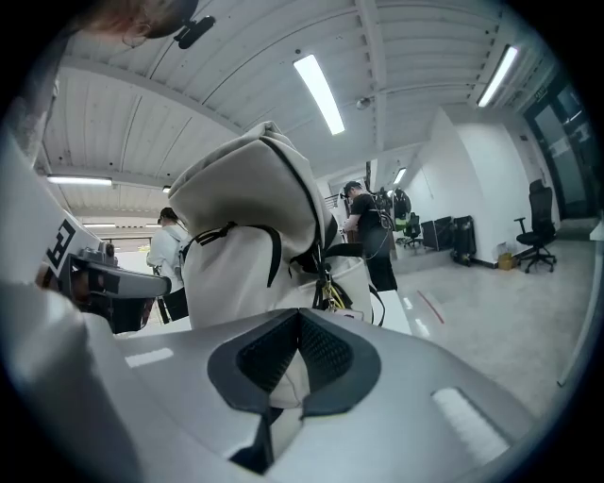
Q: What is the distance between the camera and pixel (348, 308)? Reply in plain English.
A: Pixel (348, 308) lies at roughly 16.3 cm from the camera.
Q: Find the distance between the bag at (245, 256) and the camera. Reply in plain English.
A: The bag at (245, 256) sits 16.1 cm from the camera.
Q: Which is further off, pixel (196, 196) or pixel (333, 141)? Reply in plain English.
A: Of the two, pixel (196, 196) and pixel (333, 141), the farther is pixel (333, 141).
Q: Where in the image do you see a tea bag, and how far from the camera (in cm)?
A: I don't see any tea bag in this image.
